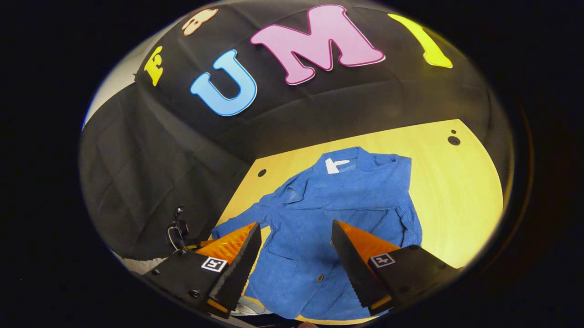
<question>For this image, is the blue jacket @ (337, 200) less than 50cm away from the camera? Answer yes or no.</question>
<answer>Yes.</answer>
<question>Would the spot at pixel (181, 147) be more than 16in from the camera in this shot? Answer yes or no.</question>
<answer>Yes.</answer>
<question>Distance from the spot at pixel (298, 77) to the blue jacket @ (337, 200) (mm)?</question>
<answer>464</answer>
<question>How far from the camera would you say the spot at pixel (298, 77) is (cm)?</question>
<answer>40.7</answer>
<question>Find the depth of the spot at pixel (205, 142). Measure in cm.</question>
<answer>78.3</answer>
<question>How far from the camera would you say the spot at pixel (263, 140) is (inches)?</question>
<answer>28.3</answer>
